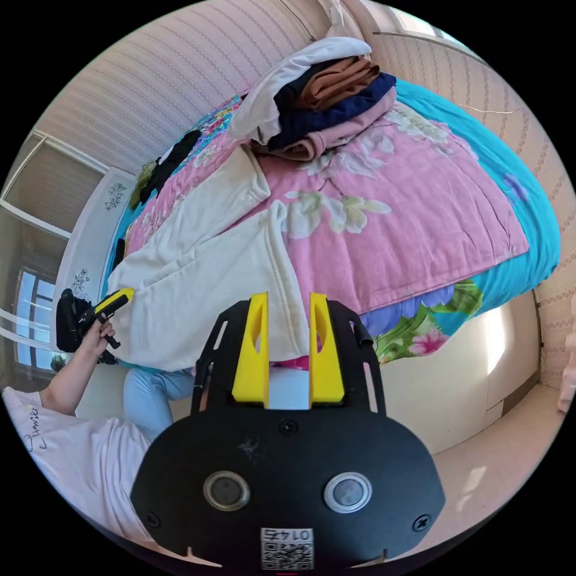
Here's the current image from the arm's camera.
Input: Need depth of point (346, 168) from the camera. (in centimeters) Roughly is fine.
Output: Seen from the camera, point (346, 168) lies at a depth of 22 centimeters.
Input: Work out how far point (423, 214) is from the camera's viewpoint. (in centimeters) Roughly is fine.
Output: Along the camera's viewing axis, point (423, 214) is 16 centimeters out.
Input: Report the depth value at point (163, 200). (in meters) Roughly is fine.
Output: The camera is separated from point (163, 200) by 0.52 meters.
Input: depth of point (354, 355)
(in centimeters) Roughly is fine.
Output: The z-distance from the camera to point (354, 355) is 7 centimeters.
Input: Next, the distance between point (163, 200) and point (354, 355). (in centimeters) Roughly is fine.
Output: Straight-line distance, point (163, 200) to point (354, 355): 79 centimeters.
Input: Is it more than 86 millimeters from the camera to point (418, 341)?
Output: yes
